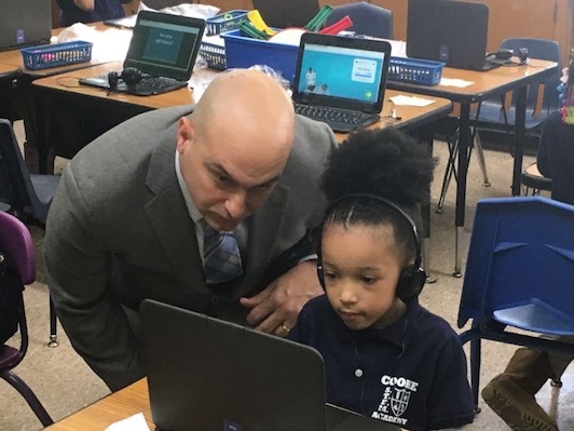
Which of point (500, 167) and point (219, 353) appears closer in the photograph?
point (219, 353)

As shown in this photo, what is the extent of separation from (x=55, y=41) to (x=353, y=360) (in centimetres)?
335

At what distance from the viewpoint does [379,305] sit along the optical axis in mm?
1615

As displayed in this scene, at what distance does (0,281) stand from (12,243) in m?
0.10

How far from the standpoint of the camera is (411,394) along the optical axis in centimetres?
163

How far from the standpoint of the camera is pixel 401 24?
5.96 m

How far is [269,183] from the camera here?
162 cm

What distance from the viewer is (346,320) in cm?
164

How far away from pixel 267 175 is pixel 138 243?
417 mm

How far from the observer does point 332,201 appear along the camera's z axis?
171cm

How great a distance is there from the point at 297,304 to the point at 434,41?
2333mm

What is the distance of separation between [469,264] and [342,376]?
0.89m

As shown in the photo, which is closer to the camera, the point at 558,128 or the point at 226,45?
the point at 558,128

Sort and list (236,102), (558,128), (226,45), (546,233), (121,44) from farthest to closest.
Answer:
(121,44) → (226,45) → (558,128) → (546,233) → (236,102)

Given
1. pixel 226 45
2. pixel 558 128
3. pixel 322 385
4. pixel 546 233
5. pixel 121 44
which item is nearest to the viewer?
pixel 322 385

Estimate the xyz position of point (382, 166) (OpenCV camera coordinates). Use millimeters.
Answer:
(162, -82, 1656)

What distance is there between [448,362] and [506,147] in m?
4.10

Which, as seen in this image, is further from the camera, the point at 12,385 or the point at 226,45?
the point at 226,45

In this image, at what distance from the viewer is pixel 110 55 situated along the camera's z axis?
4.40 m

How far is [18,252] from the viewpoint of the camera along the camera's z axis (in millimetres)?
2372

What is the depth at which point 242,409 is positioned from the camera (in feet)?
4.20

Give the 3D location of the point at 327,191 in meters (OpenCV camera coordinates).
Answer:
(0.07, -0.04, 1.73)

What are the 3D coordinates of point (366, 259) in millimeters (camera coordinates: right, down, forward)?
(131, 73, 1608)
